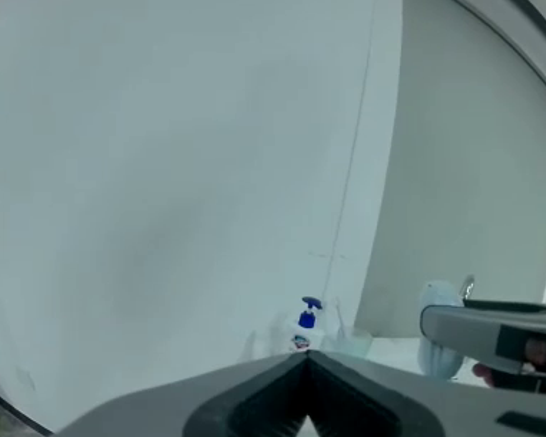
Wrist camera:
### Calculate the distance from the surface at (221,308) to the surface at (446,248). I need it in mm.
Estimated: 804 mm.

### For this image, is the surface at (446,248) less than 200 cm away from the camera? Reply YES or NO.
YES

